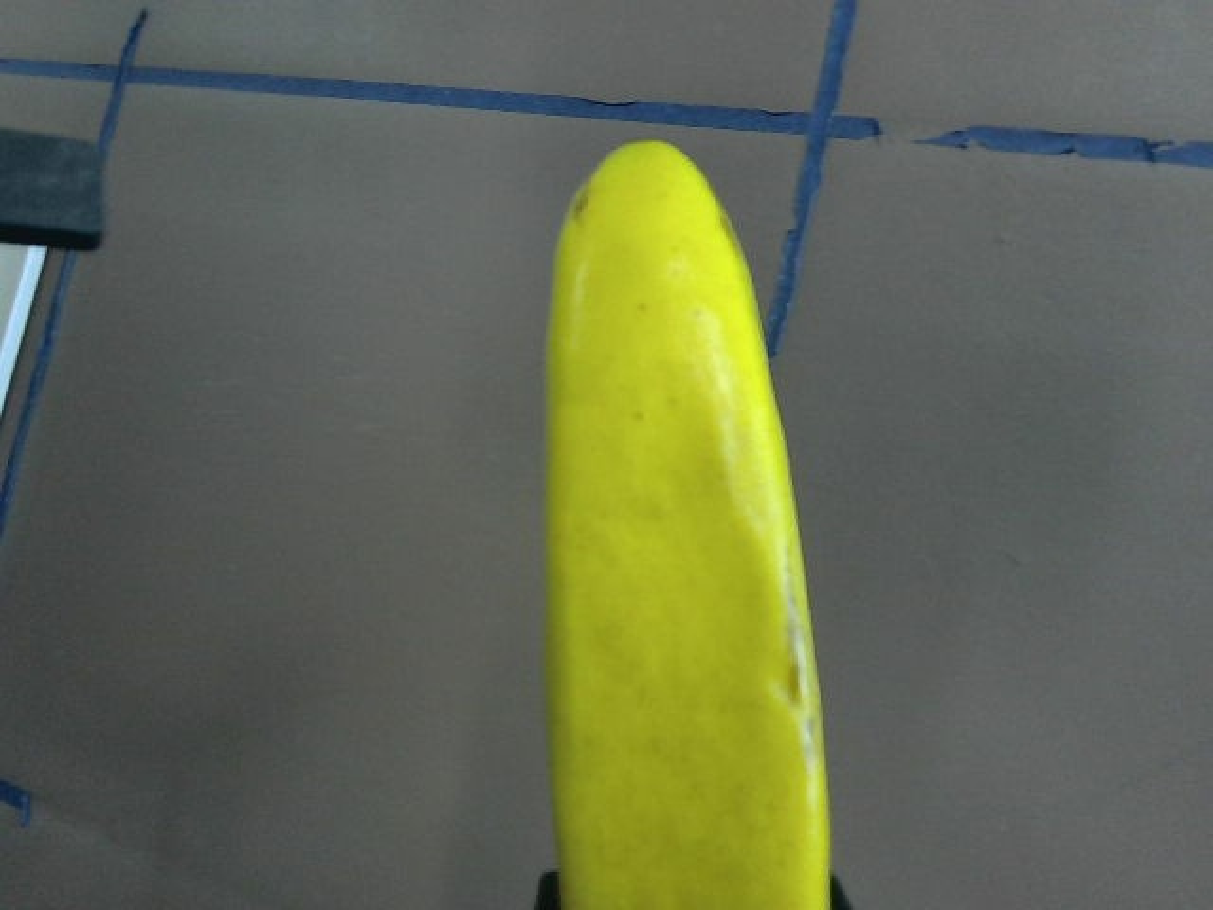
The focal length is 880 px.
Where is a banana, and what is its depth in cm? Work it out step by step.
Position in the image: (685, 702)
Endpoints: (549, 535), (795, 522)
Size in pixels = √((795 - 549)² + (535 - 522)²) = 246 px
Actual size ≈ 3.3 cm
Depth = focal length · actual size / size in pixels = 880 · 3.3 / 246 = 11.8 cm
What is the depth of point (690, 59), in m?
0.399
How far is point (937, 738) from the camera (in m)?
0.332
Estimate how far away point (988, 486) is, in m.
0.338
